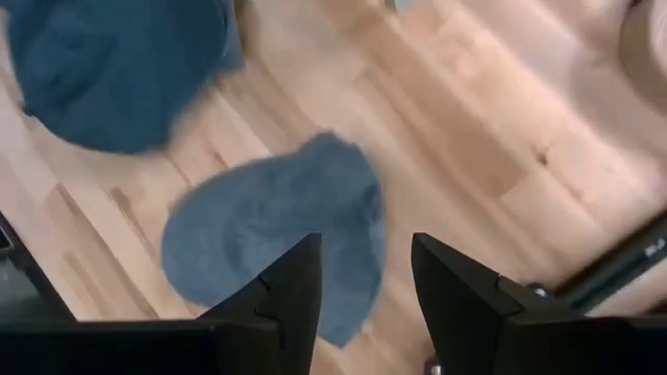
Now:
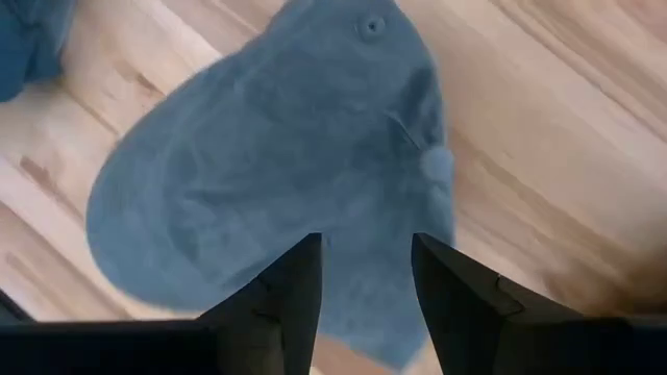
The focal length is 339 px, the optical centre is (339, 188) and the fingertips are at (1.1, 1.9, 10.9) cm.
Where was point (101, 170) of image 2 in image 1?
[178, 204]
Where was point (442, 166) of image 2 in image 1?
[379, 232]
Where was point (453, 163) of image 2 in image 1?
[385, 232]
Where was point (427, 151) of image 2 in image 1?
[374, 223]
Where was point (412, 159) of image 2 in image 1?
[364, 226]
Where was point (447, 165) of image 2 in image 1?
[382, 232]
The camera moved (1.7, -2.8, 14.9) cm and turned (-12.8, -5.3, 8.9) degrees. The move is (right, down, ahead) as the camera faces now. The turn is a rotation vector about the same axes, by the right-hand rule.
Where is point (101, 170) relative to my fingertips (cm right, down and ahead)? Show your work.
Match in image 1: (178, 204)
Lens distortion: small
Without the rotation = (178, 204) rotated by (12.8, 5.3, -8.9) degrees = (212, 151)
Shift in x = 212 − 101 = 111 px
Pixels from centre = 212 − 339 = -127 px
Depth = (focal length × move right − pixels from centre × move ahead) / shift = (339 × 1.7 − (-127) × 14.9) / 111 = (576.3 − (-1892.3)) / 111 = 2468.6 / 111 = 22.2 cm
Right of the camera ≈ -15.8 cm
Down from the camera ≈ -1.2 cm
Offset = (right, down, depth) − fingertips = (-15.8, -1.2, 22.2) − (1.1, 1.9, 10.9) = (-16.9, -3.1, 11.3) cm
Between the fingers? no
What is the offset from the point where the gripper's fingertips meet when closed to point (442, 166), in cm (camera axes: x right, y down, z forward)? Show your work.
Match in image 1: (379, 232)
Lens distortion: small
Without the rotation = (379, 232) rotated by (12.8, 5.3, -8.9) degrees = (412, 147)
Shift in x = 412 − 442 = -30 px
Pixels from centre = 412 − 339 = 73 px
Depth = (focal length × move right − pixels from centre × move ahead) / shift = (339 × 1.7 − 73 × 14.9) / (-30) = (576.3 − 1087.7) / (-30) = -511.4 / (-30) = 17.0 cm
Right of the camera = (x − centre x) × depth / focal length = (442 − 339) × 17.0 / 339 = 5.2 cm
Down from the camera = (y − centre y) × depth / focal length = (166 − 188) × 17.0 / 339 = -1.1 cm
Offset = (right, down, depth) − fingertips = (5.2, -1.1, 17.0) − (1.1, 1.9, 10.9) = (4.1, -3.0, 6.1) cm
Between the fingers? no
